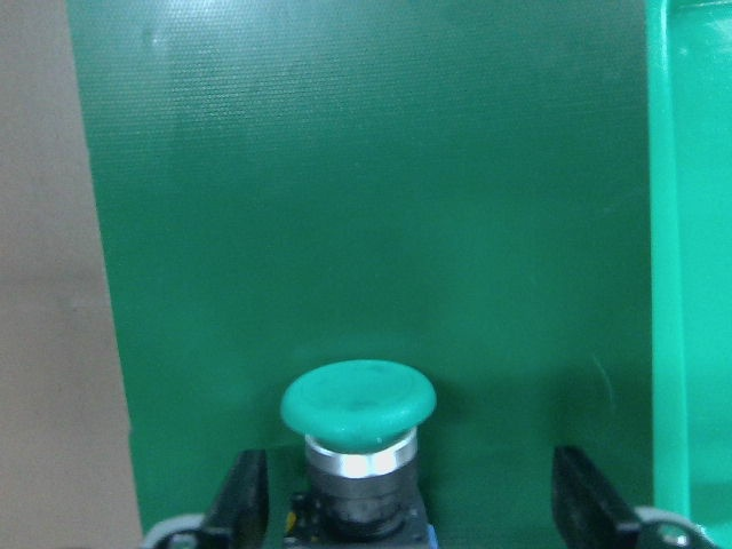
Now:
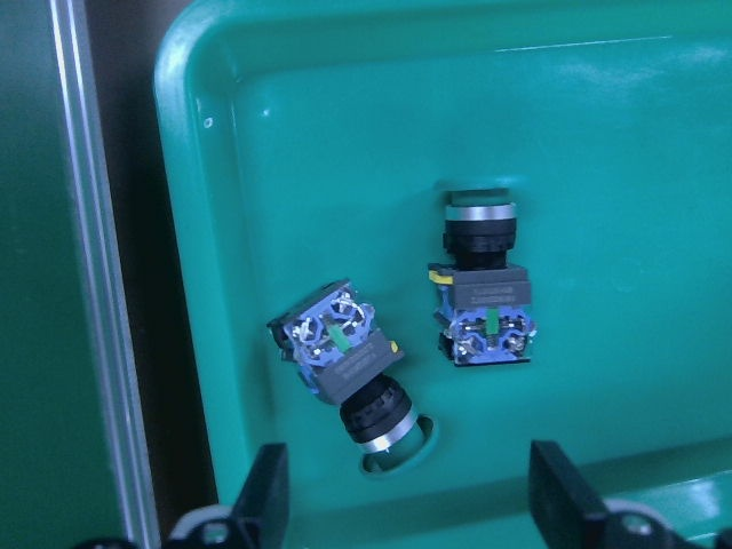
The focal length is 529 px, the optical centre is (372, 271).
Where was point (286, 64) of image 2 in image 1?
out of view
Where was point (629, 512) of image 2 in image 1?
on the gripper
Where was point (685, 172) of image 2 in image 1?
out of view
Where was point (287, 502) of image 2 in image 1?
on the gripper
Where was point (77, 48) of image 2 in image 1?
out of view
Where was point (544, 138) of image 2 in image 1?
out of view
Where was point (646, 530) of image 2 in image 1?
on the gripper
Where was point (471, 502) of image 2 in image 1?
out of view
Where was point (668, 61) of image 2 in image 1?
out of view
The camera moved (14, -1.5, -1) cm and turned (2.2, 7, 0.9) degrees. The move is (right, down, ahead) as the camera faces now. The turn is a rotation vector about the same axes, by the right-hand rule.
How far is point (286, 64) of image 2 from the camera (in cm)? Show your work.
Match in image 1: out of view, so can't triangulate
Estimated depth ≈ 22.0 cm
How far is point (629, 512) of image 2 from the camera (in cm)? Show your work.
Match in image 1: it moves with the camera, so can't triangulate
Estimated depth ≈ 10.8 cm
